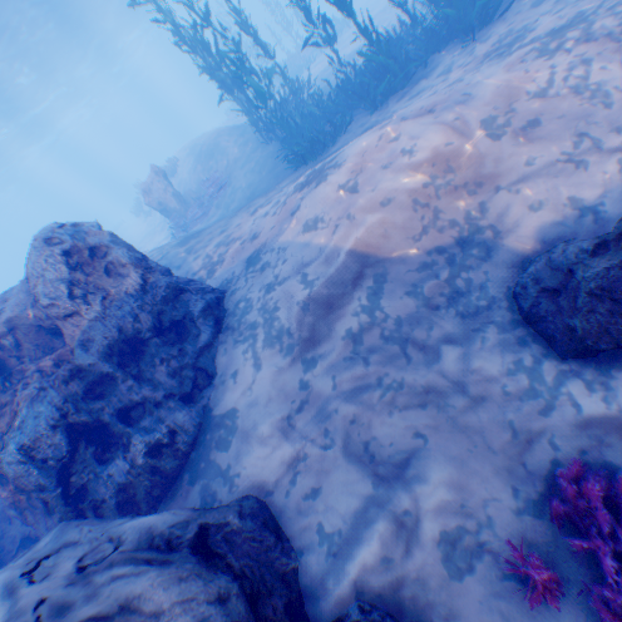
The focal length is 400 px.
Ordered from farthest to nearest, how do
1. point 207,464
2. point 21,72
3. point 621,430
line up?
1. point 21,72
2. point 207,464
3. point 621,430

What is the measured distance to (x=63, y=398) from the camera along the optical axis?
5307 millimetres

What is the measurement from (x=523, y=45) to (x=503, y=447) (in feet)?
23.0

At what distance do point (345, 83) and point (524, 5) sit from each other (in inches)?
211

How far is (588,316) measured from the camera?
3819mm

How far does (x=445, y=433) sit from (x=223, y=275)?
17.0 ft

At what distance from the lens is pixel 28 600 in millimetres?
3282

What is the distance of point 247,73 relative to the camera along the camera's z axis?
1213 centimetres

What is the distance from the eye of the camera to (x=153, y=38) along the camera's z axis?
2077 inches

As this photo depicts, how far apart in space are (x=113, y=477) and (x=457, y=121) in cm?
696

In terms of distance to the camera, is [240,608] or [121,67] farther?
[121,67]

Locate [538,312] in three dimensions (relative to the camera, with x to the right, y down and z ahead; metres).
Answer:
(2.53, 0.01, 4.46)

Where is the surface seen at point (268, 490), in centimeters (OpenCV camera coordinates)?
(-49, 208, 473)

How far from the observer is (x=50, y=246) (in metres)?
6.29

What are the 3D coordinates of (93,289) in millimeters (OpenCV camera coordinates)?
(-3375, -351, 6203)

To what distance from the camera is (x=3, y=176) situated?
46321mm

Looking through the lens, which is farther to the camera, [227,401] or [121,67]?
[121,67]

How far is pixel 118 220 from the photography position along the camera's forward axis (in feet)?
220

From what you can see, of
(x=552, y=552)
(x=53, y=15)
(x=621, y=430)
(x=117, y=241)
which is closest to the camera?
(x=552, y=552)

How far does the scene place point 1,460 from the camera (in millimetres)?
5277

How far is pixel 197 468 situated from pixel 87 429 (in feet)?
5.14

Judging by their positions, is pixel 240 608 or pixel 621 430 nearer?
pixel 240 608

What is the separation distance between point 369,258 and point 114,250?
4.09 metres
